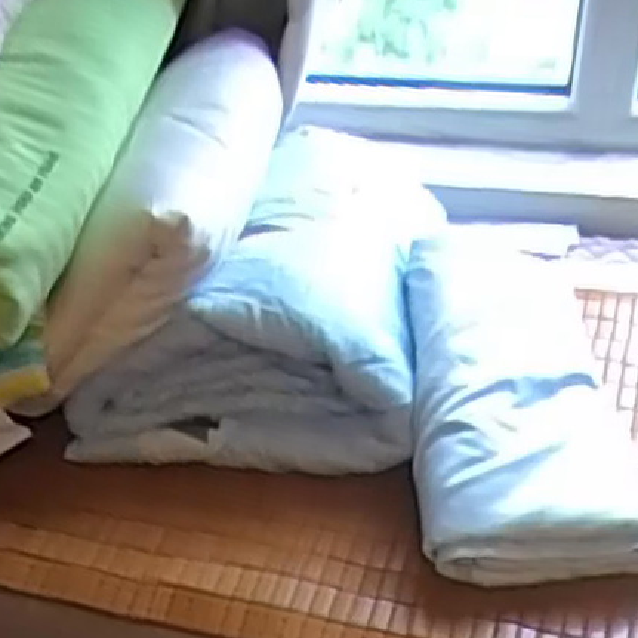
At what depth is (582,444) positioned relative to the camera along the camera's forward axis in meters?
0.904

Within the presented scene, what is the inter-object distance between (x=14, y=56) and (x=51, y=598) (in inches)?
18.36

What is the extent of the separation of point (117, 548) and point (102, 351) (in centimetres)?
18.0

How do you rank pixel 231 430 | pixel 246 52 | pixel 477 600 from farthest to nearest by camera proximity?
pixel 246 52, pixel 231 430, pixel 477 600

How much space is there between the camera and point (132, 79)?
104.1 cm

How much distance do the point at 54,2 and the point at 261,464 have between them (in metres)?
0.473

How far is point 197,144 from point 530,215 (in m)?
0.484

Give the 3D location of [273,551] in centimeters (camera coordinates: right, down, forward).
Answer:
(-3.8, 19.0, 89.1)

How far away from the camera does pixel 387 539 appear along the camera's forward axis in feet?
2.885

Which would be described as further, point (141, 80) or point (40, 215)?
point (141, 80)

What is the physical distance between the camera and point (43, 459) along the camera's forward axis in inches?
39.03

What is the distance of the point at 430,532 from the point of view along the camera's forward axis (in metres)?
0.846

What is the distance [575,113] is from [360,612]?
0.733 meters

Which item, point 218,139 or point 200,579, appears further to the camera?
point 218,139

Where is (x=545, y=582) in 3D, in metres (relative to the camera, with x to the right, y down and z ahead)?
(0.174, 0.203, 0.850)

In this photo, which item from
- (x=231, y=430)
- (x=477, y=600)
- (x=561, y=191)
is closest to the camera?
(x=477, y=600)

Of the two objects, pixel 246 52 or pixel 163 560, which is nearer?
pixel 163 560

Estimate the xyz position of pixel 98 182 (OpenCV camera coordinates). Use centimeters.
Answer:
(-18.6, -11.3, 94.0)

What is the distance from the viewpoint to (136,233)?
35.83 inches

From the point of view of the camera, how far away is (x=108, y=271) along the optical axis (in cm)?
94.1

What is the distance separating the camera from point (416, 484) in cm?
87.9

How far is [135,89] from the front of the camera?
1035mm

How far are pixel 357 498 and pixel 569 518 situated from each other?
0.179 m
